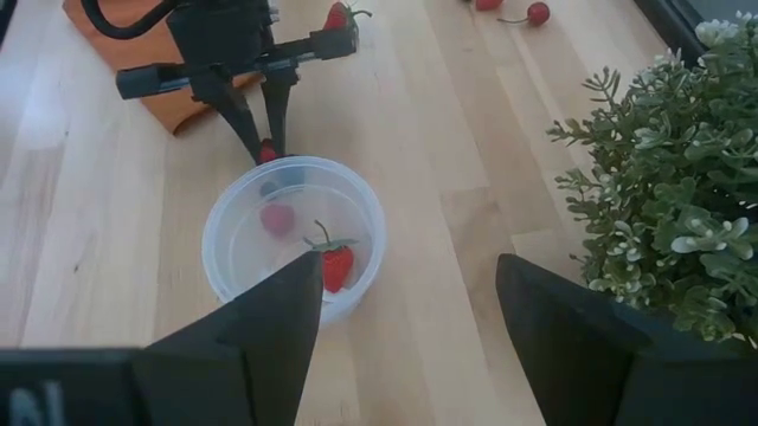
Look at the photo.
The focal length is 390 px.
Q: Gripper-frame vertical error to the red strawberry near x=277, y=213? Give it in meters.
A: Down: 0.042 m.
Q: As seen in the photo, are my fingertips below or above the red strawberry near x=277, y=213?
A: Below.
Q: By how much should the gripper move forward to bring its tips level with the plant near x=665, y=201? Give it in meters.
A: Around 0.045 m.
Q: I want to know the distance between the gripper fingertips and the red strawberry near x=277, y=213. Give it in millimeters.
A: Around 185 mm.
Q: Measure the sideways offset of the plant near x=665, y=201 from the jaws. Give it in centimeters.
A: Right: 10.1 cm.
